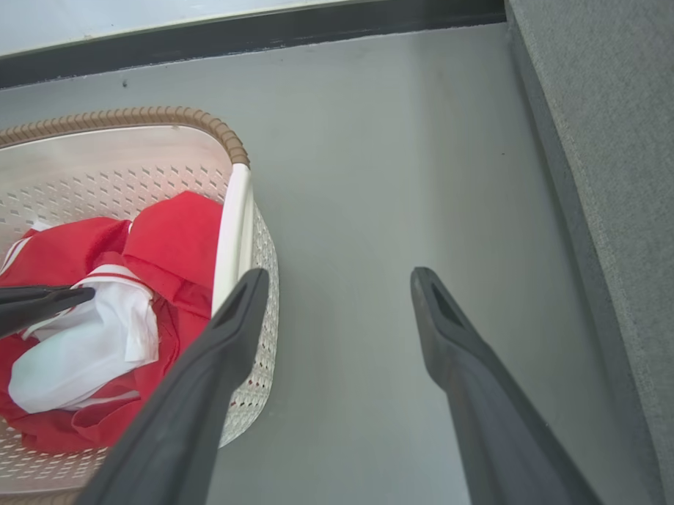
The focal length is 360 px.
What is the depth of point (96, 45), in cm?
46.7
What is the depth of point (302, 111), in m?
0.415
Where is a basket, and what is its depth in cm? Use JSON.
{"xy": [79, 166], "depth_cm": 27.9}
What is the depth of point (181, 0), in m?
0.422
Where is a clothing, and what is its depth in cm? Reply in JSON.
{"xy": [158, 253], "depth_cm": 26.4}
